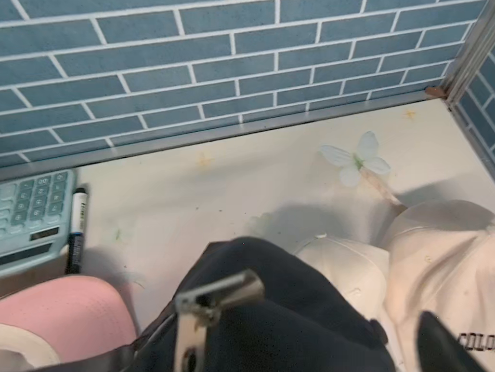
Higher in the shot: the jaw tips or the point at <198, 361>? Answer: The jaw tips are higher in the shot.
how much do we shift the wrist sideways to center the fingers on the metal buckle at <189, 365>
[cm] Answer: 2.6 cm to the left, more or less.
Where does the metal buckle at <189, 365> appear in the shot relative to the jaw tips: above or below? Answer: In the shot, the metal buckle at <189, 365> is below the jaw tips.
